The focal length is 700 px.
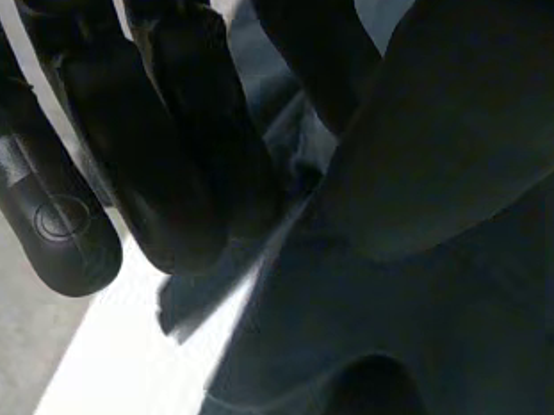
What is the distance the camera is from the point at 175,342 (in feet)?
1.42

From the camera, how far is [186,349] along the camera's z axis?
1.356 ft

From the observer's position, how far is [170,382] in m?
0.41

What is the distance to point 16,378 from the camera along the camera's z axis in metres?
0.63

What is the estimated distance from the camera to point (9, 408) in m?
0.62

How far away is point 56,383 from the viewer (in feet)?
2.05

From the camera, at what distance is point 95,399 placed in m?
0.50

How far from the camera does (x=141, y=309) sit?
525 millimetres

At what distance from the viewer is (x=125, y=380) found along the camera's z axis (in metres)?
0.47
